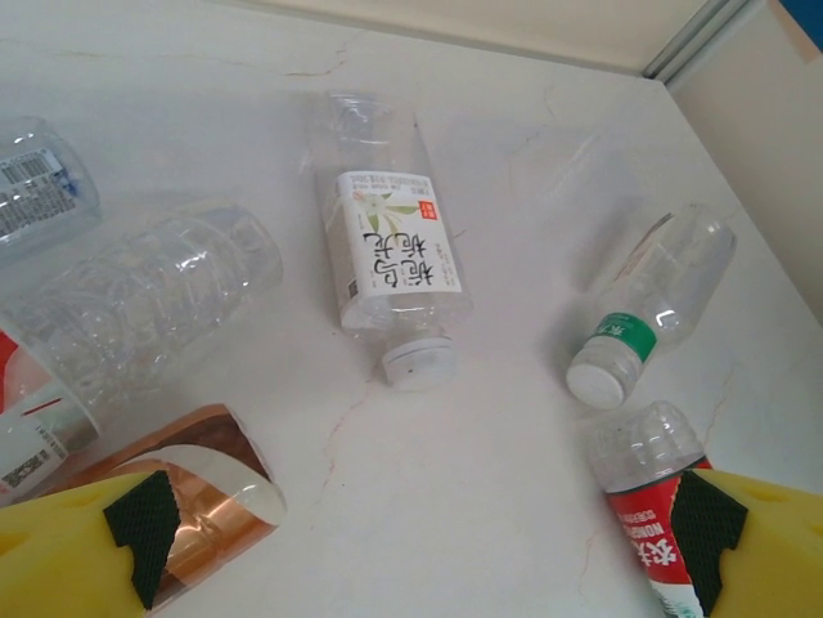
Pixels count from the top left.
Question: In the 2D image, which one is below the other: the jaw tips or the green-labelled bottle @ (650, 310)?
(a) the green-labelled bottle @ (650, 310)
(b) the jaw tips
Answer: b

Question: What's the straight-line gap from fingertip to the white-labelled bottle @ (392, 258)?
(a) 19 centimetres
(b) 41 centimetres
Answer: a

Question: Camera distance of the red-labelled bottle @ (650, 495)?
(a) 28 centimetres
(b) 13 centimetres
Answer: a

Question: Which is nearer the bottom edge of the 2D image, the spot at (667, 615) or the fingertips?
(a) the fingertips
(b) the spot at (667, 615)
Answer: b

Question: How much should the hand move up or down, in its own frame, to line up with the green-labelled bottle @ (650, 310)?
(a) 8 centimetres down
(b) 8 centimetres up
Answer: a

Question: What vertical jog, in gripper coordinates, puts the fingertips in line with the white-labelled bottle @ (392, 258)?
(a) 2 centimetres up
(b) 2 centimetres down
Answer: b

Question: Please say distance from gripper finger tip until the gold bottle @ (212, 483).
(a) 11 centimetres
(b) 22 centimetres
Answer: a

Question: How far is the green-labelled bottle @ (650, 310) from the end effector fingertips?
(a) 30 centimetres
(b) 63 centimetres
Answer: a

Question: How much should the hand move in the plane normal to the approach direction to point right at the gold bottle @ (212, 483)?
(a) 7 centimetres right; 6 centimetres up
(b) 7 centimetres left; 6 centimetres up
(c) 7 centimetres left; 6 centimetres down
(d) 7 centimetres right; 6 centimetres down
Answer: c

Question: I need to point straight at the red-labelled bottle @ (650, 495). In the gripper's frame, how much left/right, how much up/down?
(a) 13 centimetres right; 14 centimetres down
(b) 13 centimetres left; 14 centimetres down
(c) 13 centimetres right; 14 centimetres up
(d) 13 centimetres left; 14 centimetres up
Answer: a

